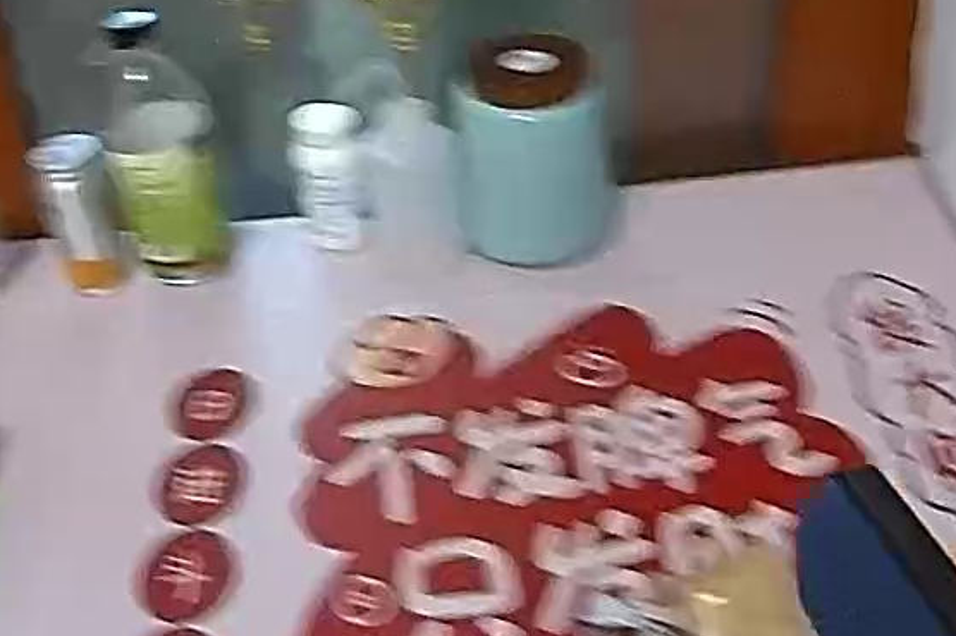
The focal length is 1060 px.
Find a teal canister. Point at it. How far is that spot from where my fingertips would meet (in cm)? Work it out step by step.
Where the fingertips would meet: at (346, 454), depth ≈ 13.1 cm
Teal canister: at (532, 157), depth ≈ 67.4 cm
Forward = object depth - fingertip depth = 67.4 - 13.1 = 54.3 cm
Right of the fingertips ≈ 11.9 cm
Down from the fingertips ≈ -4.8 cm
Straight-line distance = sqrt(forward^2 + right^2 + down^2) = sqrt(54.3^2 + 11.9^2 + (-4.8)^2) = 55.8 cm
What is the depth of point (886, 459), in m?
0.527
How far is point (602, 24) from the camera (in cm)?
78.4
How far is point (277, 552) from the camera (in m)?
0.545
